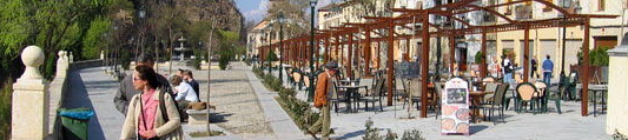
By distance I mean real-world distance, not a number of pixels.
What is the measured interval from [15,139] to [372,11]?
116 ft

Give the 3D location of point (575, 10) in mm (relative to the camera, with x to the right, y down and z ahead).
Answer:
(11436, -2627, 30728)

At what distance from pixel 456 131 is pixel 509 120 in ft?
9.05

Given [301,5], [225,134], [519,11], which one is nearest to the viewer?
[225,134]

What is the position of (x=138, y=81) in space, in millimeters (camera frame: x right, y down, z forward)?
(-1421, 95, 5719)

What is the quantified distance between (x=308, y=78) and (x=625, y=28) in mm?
18042

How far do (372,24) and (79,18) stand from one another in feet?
34.2

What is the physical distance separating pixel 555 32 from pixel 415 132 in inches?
1111

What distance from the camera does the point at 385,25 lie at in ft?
59.0

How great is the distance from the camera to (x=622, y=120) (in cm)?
978

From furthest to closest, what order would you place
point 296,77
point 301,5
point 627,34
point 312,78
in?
point 301,5, point 296,77, point 312,78, point 627,34

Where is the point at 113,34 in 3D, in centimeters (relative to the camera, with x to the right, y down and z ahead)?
(-1429, -252, 5041)

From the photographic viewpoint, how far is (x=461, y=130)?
10723mm

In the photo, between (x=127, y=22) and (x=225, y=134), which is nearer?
(x=225, y=134)

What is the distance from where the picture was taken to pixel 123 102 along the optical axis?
261 inches

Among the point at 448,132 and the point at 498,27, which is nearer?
the point at 448,132

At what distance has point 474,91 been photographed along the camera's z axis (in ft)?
44.1

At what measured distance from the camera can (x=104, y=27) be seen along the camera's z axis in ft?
167

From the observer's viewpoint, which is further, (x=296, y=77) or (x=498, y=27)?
(x=296, y=77)

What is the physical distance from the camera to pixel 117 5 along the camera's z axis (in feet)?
218

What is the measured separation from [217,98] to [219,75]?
1781 cm

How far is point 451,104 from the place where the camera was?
10.8 metres

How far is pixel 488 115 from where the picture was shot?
45.9ft
